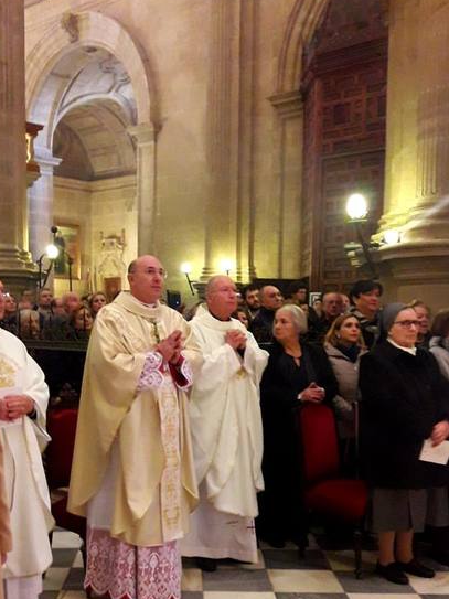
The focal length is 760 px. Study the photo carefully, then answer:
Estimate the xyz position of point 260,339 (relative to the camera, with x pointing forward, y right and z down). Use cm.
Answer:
(778, 37, 41)

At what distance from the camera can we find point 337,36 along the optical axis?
49.1 ft

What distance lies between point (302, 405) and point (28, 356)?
2079mm

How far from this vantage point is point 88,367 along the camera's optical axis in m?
4.37

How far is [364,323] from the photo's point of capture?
6243mm

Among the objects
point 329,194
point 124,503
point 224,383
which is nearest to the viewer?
point 124,503

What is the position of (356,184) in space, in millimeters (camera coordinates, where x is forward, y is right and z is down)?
(14458, 2439, -2108)

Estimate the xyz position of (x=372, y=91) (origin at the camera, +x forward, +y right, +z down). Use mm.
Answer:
(14347, 2670, -3773)

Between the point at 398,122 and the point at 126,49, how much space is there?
11420 mm

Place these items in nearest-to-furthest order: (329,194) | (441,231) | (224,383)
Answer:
(224,383) < (441,231) < (329,194)

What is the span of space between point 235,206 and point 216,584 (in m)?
11.4

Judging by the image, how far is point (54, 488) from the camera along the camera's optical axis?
211 inches

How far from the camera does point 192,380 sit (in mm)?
4839

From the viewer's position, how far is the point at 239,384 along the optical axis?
5113 millimetres

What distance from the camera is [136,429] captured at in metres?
4.28

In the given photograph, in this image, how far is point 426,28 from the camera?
775 cm

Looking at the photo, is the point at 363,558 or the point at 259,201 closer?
the point at 363,558

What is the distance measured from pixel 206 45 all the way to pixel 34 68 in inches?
245

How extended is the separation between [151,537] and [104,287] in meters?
23.7

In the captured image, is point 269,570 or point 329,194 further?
point 329,194

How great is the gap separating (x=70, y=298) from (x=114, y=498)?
556cm

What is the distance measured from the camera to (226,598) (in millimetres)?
4414

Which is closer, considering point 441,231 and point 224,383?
point 224,383
